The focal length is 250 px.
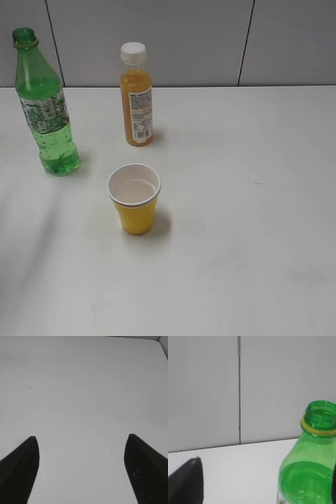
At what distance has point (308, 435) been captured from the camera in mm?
205

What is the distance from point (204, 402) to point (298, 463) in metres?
0.313

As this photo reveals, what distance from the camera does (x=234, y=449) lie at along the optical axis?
517 millimetres

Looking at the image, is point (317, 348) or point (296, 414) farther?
point (296, 414)

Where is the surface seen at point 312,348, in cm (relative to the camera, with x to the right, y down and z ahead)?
(11.4, -13.5, 46.1)

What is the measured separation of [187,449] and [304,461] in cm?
37.4

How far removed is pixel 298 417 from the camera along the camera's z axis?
1.801ft

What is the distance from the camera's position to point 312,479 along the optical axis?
207mm

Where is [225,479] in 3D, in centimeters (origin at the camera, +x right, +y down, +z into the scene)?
(-4.6, 10.5, 44.6)

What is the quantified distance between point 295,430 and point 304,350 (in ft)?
0.620

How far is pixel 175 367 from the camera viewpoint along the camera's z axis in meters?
0.436

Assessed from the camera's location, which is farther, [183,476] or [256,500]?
[256,500]

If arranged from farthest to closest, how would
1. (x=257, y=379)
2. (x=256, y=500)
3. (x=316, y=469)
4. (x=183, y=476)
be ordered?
(x=257, y=379) > (x=256, y=500) > (x=316, y=469) > (x=183, y=476)

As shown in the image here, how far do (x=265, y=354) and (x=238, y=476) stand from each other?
226 mm

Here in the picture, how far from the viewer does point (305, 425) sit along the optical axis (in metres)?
0.203

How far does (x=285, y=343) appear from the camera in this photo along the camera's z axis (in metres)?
0.446

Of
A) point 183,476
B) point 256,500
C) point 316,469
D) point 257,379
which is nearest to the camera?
point 183,476

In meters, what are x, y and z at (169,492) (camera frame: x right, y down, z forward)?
(-0.028, 0.024, 0.088)

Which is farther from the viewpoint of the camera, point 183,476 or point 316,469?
point 316,469

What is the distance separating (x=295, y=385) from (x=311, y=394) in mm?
46

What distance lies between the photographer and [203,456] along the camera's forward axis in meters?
0.497

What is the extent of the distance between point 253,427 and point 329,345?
0.746 ft

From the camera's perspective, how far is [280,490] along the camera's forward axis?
0.722 ft
